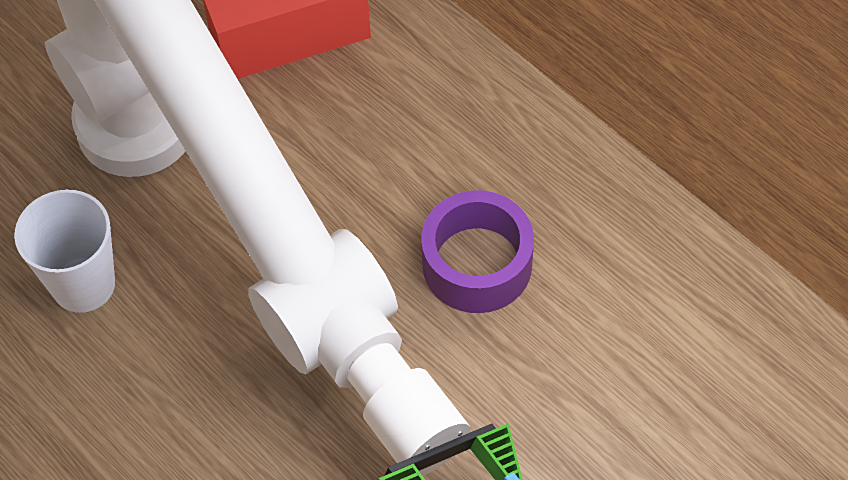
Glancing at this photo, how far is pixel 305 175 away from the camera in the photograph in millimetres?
1682

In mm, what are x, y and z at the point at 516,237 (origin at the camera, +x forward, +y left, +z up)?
(1615, -84, 2)

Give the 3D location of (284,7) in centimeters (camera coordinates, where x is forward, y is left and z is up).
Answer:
(168.1, 13.2, 21.9)

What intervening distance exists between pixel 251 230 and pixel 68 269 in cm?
17.9

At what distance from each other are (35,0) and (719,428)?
801 millimetres

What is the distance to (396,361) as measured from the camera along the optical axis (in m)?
1.46

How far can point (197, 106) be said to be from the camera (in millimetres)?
1419

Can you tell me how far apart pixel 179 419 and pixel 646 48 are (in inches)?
60.26

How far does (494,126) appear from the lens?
1706mm

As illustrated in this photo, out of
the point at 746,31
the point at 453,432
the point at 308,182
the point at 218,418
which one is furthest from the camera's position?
the point at 746,31

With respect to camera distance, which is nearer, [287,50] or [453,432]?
[453,432]

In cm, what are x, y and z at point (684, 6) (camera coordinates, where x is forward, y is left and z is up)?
(293.9, -43.0, 38.5)

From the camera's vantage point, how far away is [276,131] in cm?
170.8

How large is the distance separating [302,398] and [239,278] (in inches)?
5.33

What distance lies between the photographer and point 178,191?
1676mm

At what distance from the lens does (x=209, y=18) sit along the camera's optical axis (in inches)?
66.85

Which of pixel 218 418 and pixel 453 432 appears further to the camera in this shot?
pixel 218 418

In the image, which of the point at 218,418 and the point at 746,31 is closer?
the point at 218,418

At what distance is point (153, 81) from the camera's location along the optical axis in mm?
1418

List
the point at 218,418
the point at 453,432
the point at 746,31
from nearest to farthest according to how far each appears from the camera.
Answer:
1. the point at 453,432
2. the point at 218,418
3. the point at 746,31

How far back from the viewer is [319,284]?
1.47 metres

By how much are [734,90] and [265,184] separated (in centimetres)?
155.5

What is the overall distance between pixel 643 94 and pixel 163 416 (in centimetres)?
146.9
